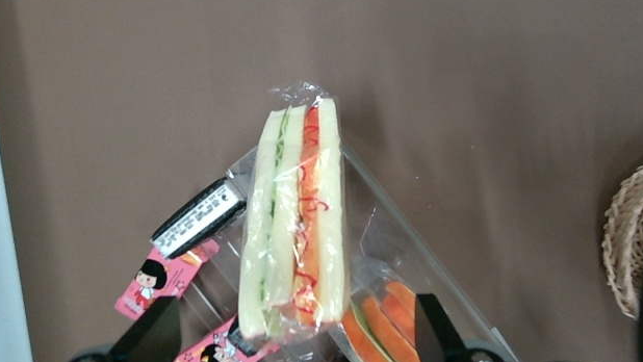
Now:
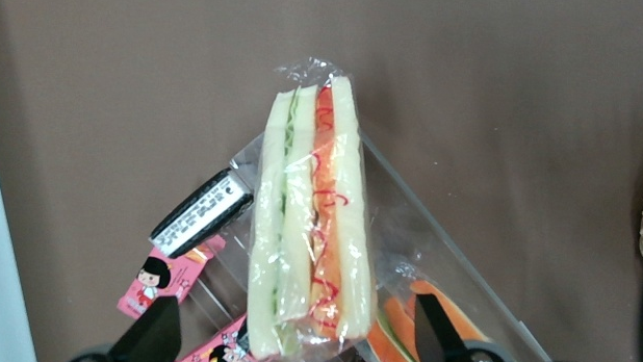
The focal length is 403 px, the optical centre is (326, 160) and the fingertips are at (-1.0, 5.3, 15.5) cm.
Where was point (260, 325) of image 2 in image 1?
[249, 310]
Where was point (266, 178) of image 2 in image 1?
[258, 186]
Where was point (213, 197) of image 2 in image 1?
[210, 203]
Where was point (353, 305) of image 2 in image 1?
[328, 294]
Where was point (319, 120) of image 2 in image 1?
[307, 136]
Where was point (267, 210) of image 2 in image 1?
[258, 213]
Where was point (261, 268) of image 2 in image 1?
[251, 263]
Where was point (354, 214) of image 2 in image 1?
[332, 218]
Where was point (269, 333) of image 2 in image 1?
[257, 316]
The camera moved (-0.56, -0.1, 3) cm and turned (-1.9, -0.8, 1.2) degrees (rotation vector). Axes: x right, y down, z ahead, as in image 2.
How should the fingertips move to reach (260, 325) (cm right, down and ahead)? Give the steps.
Same point in image 1: (249, 310)
Lens distortion: small
Corrected for the turn = (249, 310) rotated by (1.9, 0.8, -1.2) degrees = (259, 296)
Disparity in y = 296 - 325 = -29 px
Pixels from centre = 296 - 160 = 136 px
Depth = (focal length × move down - pixels from centre × move ahead) / disparity = (403 × (-0.1) - 136 × 3) / (-29) = (-40.3 - 408) / (-29) = -448.3 / (-29) = 15.5 cm
Right of the camera = (x - centre x) × depth / focal length = (260 - 326) × 15.5 / 403 = -2.5 cm
Down from the camera = (y - centre y) × depth / focal length = (325 - 160) × 15.5 / 403 = 6.3 cm
Offset = (right, down, depth) - fingertips = (-2.5, 6.3, 15.5) - (-1.0, 5.3, 15.5) = (-1.5, 1.0, 0.0) cm
Would closing now pinch that exact spot? yes
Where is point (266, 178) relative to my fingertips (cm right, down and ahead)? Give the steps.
Same point in image 1: (258, 186)
Lens distortion: small
Corrected for the turn = (258, 186) rotated by (1.9, 0.8, -1.2) degrees = (264, 174)
Disparity in y = 174 - 178 = -4 px, too small to triangulate
Estimated depth ≈ 19.4 cm
Right of the camera = (x - centre x) × depth / focal length = (266 - 326) × 19.4 / 403 = -2.9 cm
Down from the camera = (y - centre y) × depth / focal length = (178 - 160) × 19.4 / 403 = 0.9 cm
Offset = (right, down, depth) - fingertips = (-2.9, 0.9, 19.4) - (-1.0, 5.3, 15.5) = (-1.9, -4.4, 3.9) cm
Would closing now pinch that exact spot? no
